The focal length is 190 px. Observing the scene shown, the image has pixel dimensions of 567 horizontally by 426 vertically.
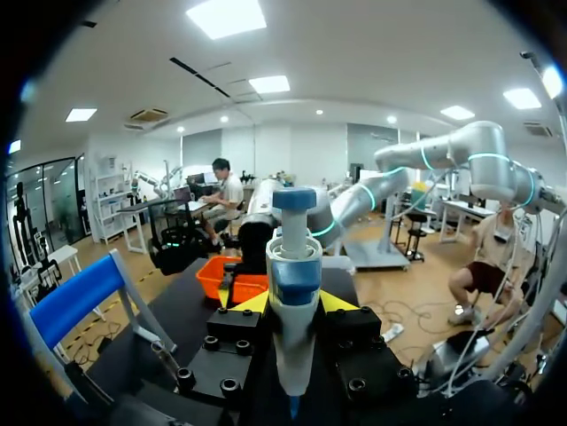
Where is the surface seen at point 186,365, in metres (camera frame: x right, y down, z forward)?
(-0.244, 0.331, 0.287)

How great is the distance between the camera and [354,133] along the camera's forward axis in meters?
4.71

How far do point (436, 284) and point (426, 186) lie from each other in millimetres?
2469

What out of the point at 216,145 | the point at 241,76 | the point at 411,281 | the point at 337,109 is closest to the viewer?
the point at 411,281

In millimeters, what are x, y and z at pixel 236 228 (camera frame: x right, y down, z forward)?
(-1149, 140, 3736)

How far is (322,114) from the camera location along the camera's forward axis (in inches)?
161.55

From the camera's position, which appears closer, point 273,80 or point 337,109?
point 273,80

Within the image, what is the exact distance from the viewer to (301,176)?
5.12 meters

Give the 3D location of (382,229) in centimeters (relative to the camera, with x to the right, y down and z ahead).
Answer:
(186.1, 16.0, 358.3)

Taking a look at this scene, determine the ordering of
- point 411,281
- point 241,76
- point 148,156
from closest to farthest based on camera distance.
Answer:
1. point 411,281
2. point 241,76
3. point 148,156

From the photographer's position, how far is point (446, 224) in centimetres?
323.3

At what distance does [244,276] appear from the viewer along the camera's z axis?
0.65 m

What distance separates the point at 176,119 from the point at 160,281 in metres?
3.68

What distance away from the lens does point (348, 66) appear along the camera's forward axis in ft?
5.94

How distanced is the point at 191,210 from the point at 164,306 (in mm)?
1665

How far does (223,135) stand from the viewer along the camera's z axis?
200.58 inches

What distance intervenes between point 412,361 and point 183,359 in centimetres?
106.8

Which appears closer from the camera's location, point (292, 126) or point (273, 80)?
point (273, 80)

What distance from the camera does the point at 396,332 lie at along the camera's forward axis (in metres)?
1.10

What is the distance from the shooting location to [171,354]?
0.30m

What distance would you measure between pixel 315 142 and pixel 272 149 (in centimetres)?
123.4

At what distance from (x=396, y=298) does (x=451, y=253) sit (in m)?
1.83

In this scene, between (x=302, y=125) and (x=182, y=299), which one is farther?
(x=302, y=125)
